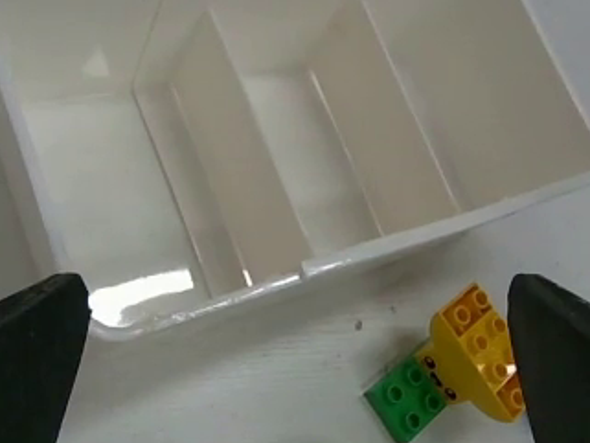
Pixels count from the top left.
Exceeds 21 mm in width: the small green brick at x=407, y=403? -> Yes
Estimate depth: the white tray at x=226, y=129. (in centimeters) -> 33.0 cm.
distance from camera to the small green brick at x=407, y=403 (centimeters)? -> I'd say 35.9 cm.
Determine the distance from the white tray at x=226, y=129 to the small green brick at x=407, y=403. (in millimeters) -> Around 161 mm.
